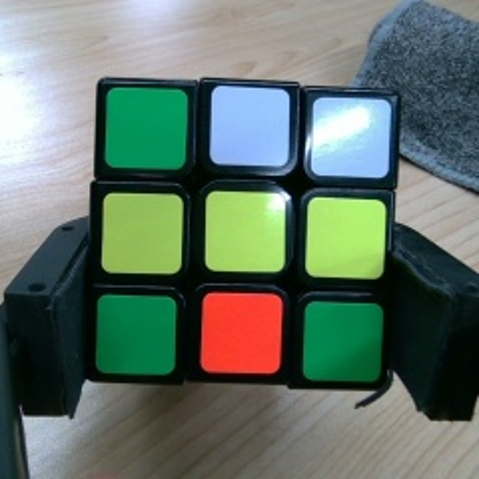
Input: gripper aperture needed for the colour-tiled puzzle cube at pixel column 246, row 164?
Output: about 0.057 m
